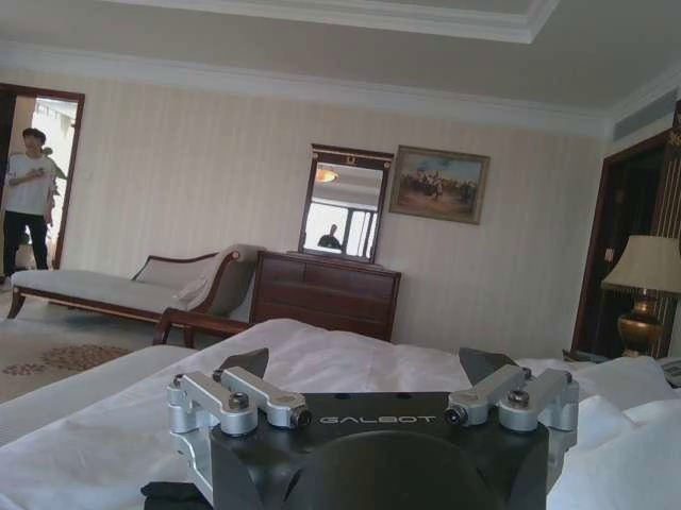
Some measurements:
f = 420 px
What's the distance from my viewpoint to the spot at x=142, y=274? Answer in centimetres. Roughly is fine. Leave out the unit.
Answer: 377
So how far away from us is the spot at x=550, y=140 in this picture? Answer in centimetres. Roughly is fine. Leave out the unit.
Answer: 353
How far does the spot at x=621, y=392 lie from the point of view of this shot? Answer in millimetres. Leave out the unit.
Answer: 906
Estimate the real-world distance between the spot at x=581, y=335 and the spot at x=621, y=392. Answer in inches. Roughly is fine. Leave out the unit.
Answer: 110
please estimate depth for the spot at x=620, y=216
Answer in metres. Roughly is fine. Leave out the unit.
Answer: 3.28
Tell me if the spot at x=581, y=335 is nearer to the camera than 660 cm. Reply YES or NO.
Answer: YES
